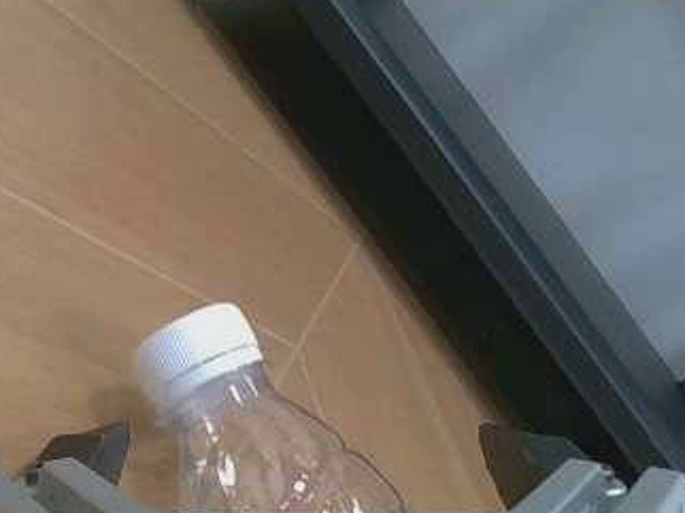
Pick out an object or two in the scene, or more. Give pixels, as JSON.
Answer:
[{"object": "small clear bottle", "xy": [222, 418]}]

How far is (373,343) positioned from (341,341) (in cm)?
4.3

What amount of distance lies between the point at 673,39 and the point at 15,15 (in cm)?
73.3

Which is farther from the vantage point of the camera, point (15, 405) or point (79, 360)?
point (79, 360)

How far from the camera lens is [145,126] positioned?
35.4 cm

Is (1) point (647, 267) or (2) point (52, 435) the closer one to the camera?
(2) point (52, 435)

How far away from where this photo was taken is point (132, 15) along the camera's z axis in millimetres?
422

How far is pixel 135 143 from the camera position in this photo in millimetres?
333

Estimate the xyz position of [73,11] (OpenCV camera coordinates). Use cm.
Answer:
(-12.0, -10.9, 35.9)

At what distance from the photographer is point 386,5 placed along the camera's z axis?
2.144 feet

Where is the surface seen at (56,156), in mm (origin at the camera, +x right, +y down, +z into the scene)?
(-98, -34, 275)

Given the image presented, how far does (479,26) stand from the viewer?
35.02 inches

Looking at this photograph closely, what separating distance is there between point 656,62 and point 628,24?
48mm

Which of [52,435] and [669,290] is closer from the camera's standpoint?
[52,435]

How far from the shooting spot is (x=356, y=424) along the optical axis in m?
0.358

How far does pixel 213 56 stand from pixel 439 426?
255mm

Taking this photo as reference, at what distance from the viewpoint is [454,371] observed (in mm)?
540

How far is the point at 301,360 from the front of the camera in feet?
1.144
